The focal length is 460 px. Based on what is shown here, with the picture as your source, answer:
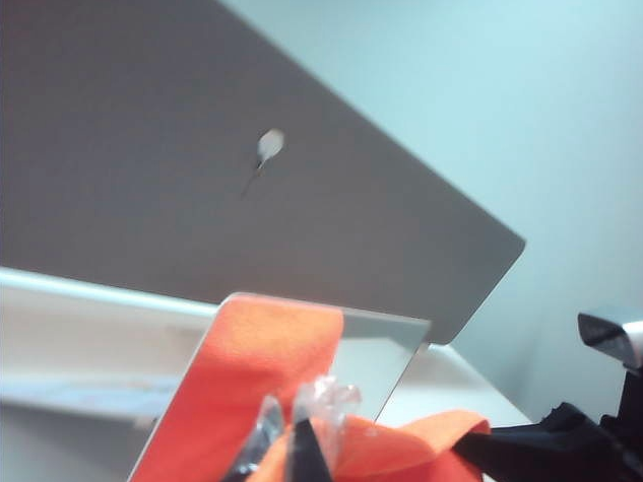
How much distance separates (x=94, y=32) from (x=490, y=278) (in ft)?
3.05

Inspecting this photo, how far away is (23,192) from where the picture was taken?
42.2cm

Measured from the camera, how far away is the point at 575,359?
1.19 meters

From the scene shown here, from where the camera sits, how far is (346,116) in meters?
0.57

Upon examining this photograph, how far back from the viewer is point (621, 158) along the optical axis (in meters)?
1.19

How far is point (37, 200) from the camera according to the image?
433mm

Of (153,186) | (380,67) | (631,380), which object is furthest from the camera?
(380,67)

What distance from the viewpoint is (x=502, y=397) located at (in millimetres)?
1094

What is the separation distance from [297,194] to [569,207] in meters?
0.95

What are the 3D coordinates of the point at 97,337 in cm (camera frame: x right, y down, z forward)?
(-23.0, 9.9, 48.0)

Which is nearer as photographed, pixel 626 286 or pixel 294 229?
pixel 294 229

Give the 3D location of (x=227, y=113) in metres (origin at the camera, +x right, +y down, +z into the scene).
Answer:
(-0.098, -0.134, 0.485)

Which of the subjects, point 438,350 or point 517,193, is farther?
point 517,193

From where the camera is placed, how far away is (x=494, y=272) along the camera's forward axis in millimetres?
1058

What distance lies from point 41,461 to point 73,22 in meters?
0.33

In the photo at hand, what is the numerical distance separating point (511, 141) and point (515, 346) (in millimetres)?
572

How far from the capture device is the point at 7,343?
0.41 metres

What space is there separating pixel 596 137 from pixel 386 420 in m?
1.00

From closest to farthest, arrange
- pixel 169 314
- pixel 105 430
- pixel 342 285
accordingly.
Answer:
pixel 105 430 → pixel 169 314 → pixel 342 285

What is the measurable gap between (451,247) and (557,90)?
65.4 cm

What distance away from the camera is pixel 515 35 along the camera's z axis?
3.714 ft

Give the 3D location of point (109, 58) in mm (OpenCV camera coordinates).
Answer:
(-181, -156, 399)

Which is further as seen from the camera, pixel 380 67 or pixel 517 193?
pixel 517 193
